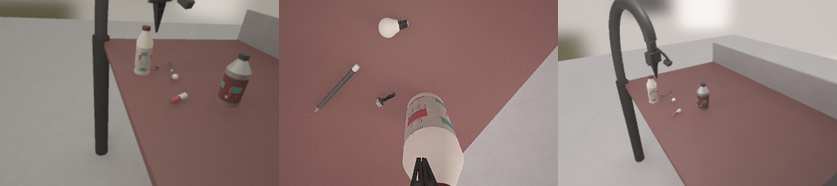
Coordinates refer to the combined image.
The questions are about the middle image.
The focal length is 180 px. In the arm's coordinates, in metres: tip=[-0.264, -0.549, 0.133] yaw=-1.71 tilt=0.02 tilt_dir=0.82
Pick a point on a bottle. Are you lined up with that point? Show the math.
Bottle: pixel (434, 145)
Where the gripper would land: (417, 89)
Gap right in the image ≈ 0.012 m
Gap up in the image ≈ -0.009 m
Image right, in the arm's axes = (cos(yaw), sin(yaw)) = (cos(-1.71), sin(-1.71)) = (-0.139, -0.990)
Image up, in the arm's axes = (-sin(yaw), cos(yaw)) = (0.990, -0.139)
Move = gap right × image right + gap up × image up = 0.012 × (-0.139, -0.990) + (-0.009) × (0.990, -0.139) = (-0.011, -0.011) m
Target = tip + move = (-0.264, -0.549) + (-0.011, -0.011) = (-0.275, -0.560) m
Distance to move = √((-0.011)² + (-0.011)²) = 0.016 m
Lined up (within 0.02 m)? 0.016 < 0.02, so yes
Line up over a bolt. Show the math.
Bolt: pixel (381, 100)
Where the gripper would land: (417, 89)
Gap right in the image ≈ -0.052 m
Gap up in the image ≈ -0.016 m
Image right, in the arm's axes = (cos(yaw), sin(yaw)) = (cos(-1.71), sin(-1.71)) = (-0.139, -0.990)
Image up, in the arm's axes = (-sin(yaw), cos(yaw)) = (0.990, -0.139)
Move = gap right × image right + gap up × image up = -0.052 × (-0.139, -0.990) + (-0.016) × (0.990, -0.139) = (-0.009, 0.054) m
Target = tip + move = (-0.264, -0.549) + (-0.009, 0.054) = (-0.273, -0.495) m
Distance to move = √((-0.009)² + 0.054²) = 0.055 m
Lined up before moving (within 0.02 m)? 0.055 ≥ 0.02, so no
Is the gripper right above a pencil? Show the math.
Pencil: pixel (338, 86)
Where the gripper would land: (417, 89)
Gap right in the image ≈ -0.115 m
Gap up in the image ≈ 0.003 m
Image right, in the arm's axes = (cos(yaw), sin(yaw)) = (cos(-1.71), sin(-1.71)) = (-0.139, -0.990)
Image up, in the arm's axes = (-sin(yaw), cos(yaw)) = (0.990, -0.139)
Move = gap right × image right + gap up × image up = -0.115 × (-0.139, -0.990) + 0.003 × (0.990, -0.139) = (0.019, 0.113) m
Target = tip + move = (-0.264, -0.549) + (0.019, 0.113) = (-0.245, -0.436) m
Distance to move = √(0.019² + 0.113²) = 0.115 m
Lined up (within 0.02 m)? 0.115 ≥ 0.02, so no
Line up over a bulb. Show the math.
Bulb: pixel (391, 26)
Where the gripper would land: (417, 89)
Gap right in the image ≈ -0.035 m
Gap up in the image ≈ 0.083 m
Image right, in the arm's axes = (cos(yaw), sin(yaw)) = (cos(-1.71), sin(-1.71)) = (-0.139, -0.990)
Image up, in the arm's axes = (-sin(yaw), cos(yaw)) = (0.990, -0.139)
Move = gap right × image right + gap up × image up = -0.035 × (-0.139, -0.990) + 0.083 × (0.990, -0.139) = (0.087, 0.023) m
Target = tip + move = (-0.264, -0.549) + (0.087, 0.023) = (-0.177, -0.526) m
Distance to move = √(0.087² + 0.023²) = 0.090 m
Lined up before moving (within 0.02 m)? 0.090 ≥ 0.02, so no
